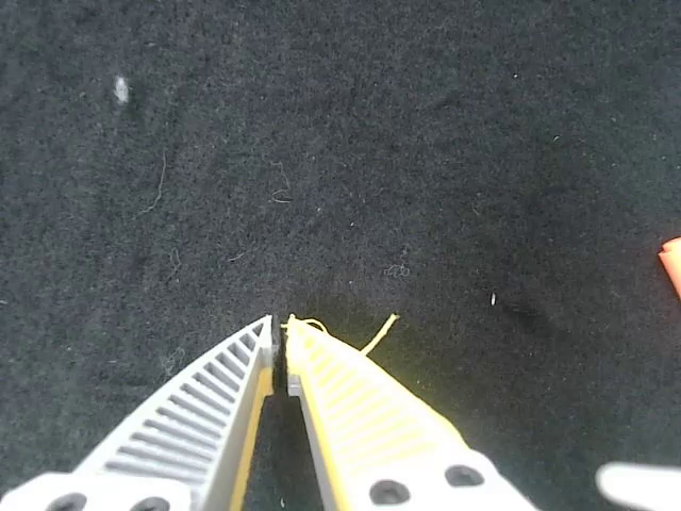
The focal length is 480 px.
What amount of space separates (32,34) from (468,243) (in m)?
0.155

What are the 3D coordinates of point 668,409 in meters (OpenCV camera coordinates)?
(0.106, 0.050, 0.151)

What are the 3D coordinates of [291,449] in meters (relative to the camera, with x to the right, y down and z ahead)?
(-0.011, 0.057, 0.139)

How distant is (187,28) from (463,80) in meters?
0.093

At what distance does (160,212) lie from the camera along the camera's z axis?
148 millimetres

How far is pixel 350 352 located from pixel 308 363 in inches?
0.39

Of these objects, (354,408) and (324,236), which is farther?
(324,236)

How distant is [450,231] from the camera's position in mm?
155

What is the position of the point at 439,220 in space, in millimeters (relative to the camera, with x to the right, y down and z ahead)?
(36, -9, 156)

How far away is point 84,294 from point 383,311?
8.9 cm

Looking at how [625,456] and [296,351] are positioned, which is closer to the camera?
[296,351]

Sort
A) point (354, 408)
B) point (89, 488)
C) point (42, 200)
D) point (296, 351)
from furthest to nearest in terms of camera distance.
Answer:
point (42, 200) > point (296, 351) > point (354, 408) > point (89, 488)

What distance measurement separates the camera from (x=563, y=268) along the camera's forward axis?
157mm

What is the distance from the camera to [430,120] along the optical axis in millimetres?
161

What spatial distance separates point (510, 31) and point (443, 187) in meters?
0.062

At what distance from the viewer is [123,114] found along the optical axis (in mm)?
152

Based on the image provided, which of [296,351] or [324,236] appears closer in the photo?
[296,351]

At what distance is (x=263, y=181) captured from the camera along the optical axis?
0.152m

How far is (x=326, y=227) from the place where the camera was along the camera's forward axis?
0.152 m

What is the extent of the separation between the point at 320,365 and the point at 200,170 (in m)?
0.076

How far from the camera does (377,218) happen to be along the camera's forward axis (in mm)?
154

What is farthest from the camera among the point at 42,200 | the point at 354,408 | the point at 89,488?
the point at 42,200

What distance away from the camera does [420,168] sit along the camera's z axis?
158 millimetres
